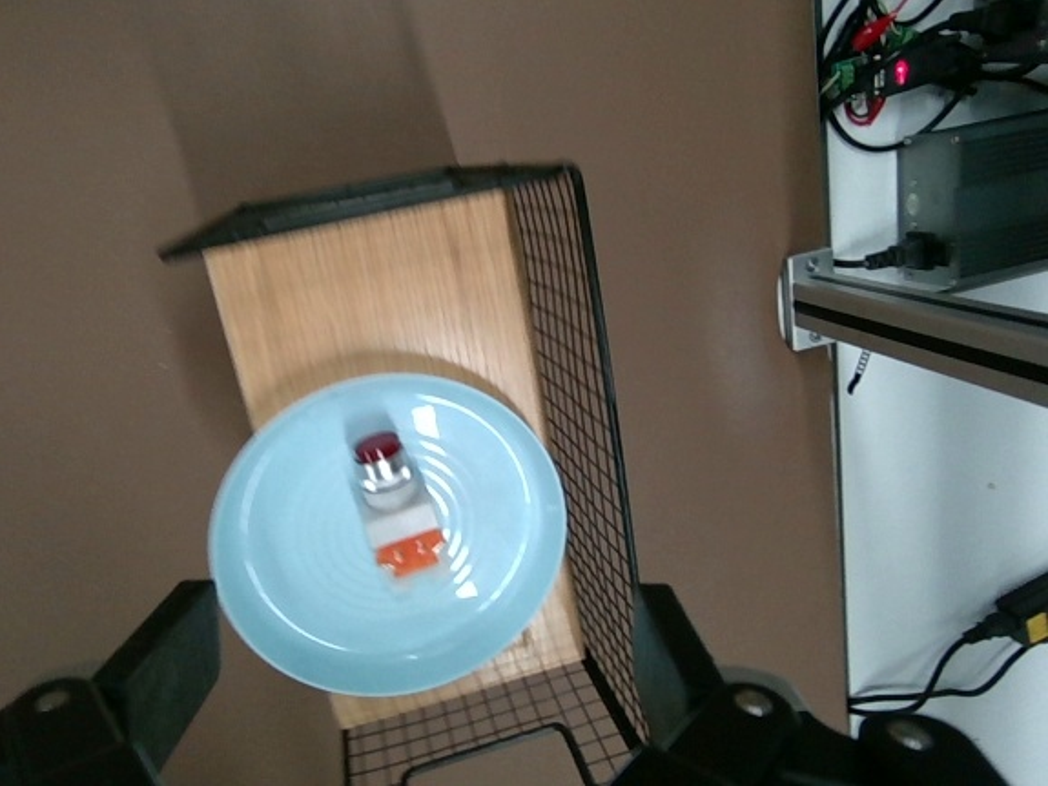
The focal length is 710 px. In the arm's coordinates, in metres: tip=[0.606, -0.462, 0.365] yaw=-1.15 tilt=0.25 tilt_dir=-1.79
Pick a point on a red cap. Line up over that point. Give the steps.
Red cap: pixel (378, 447)
Where the gripper would land: (370, 392)
Offset right in the picture ≈ 0.001 m
Offset up in the picture ≈ -0.027 m
Picture right, in the arm's axes = (cos(yaw), sin(yaw)) = (cos(-1.15), sin(-1.15)) = (0.408, -0.913)
Picture up, in the arm's axes = (-sin(yaw), cos(yaw)) = (0.913, 0.408)
Move = offset right * picture right + offset up * picture up = 0.001 * (0.408, -0.913) + (-0.027) * (0.913, 0.408) = (-0.024, -0.012) m
Goal = tip + move = (0.606, -0.462) + (-0.024, -0.012) = (0.582, -0.474) m
Distance to move = sqrt((-0.024)^2 + (-0.012)^2) = 0.027 m
Lined up before the move (within 0.02 m)? 0.027 >= 0.02, so no
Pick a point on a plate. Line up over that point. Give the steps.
Plate: pixel (305, 593)
Where the gripper would land: (370, 392)
Offset right in the picture ≈ -0.042 m
Offset up in the picture ≈ -0.111 m
Picture right, in the arm's axes = (cos(yaw), sin(yaw)) = (cos(-1.15), sin(-1.15)) = (0.408, -0.913)
Picture up, in the arm's axes = (-sin(yaw), cos(yaw)) = (0.913, 0.408)
Move = offset right * picture right + offset up * picture up = -0.042 * (0.408, -0.913) + (-0.111) * (0.913, 0.408) = (-0.118, -0.007) m
Goal = tip + move = (0.606, -0.462) + (-0.118, -0.007) = (0.488, -0.469) m
Distance to move = sqrt((-0.118)^2 + (-0.007)^2) = 0.118 m
Lined up before the move (within 0.02 m)? 0.118 >= 0.02, so no
